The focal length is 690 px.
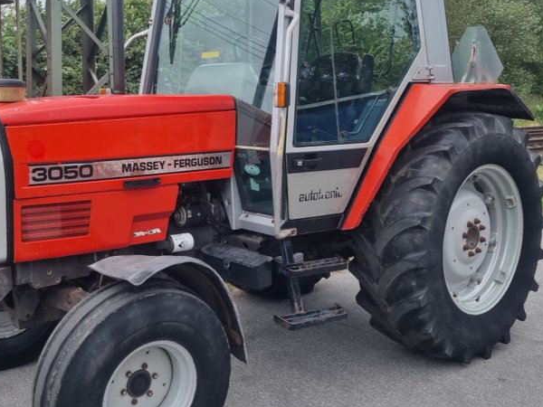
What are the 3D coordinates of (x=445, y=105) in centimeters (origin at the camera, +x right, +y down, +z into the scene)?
(111, -63, 447)

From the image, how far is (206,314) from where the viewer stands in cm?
313

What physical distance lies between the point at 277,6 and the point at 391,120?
40.1 inches

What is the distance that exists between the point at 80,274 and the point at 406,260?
1765 millimetres

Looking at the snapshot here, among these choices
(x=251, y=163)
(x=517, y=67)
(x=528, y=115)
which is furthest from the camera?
(x=517, y=67)

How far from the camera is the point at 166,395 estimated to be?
10.3ft

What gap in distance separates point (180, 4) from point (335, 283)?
111 inches

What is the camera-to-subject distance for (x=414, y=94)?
424 cm

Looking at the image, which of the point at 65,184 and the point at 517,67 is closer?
the point at 65,184

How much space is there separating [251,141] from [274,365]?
55.9 inches

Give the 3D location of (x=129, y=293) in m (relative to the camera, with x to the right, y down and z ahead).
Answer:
(-0.62, 0.39, 2.97)

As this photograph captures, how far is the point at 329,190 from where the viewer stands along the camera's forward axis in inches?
157

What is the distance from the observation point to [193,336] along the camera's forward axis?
3080mm

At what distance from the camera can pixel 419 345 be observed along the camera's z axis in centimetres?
408

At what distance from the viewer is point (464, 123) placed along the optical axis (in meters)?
4.29

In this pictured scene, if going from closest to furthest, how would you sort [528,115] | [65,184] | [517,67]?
[65,184], [528,115], [517,67]

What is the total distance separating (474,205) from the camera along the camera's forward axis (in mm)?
4567

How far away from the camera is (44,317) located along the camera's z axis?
3.56m

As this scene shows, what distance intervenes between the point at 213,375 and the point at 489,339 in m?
2.03

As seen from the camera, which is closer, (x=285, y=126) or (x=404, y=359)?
(x=285, y=126)

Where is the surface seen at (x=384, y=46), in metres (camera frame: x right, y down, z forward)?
(0.69, -0.96, 4.22)

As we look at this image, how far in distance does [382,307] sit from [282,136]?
118 centimetres

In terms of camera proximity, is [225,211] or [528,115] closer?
[225,211]
